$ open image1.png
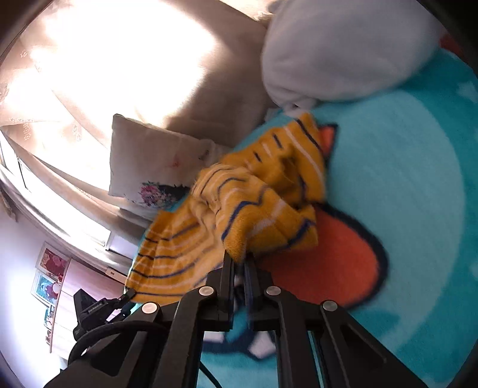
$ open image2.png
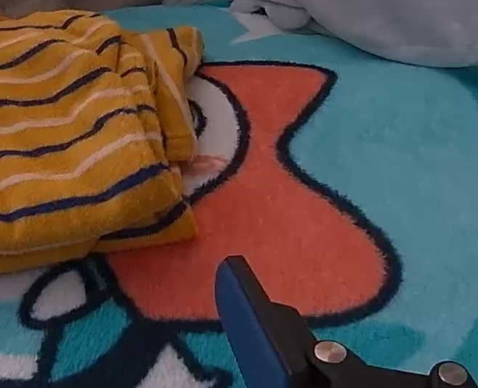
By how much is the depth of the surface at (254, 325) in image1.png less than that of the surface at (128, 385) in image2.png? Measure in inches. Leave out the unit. 4
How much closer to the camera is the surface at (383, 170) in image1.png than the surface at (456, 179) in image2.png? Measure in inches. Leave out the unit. 6
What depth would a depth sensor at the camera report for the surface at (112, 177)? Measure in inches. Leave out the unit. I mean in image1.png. 17
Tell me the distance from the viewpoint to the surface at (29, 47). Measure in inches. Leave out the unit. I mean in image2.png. 10
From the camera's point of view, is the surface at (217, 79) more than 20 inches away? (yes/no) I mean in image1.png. No.
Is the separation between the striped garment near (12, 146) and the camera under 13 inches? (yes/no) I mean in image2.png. Yes.
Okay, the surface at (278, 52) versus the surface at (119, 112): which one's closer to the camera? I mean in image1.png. surface at (278, 52)
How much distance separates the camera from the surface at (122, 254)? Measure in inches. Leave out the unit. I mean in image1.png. 53
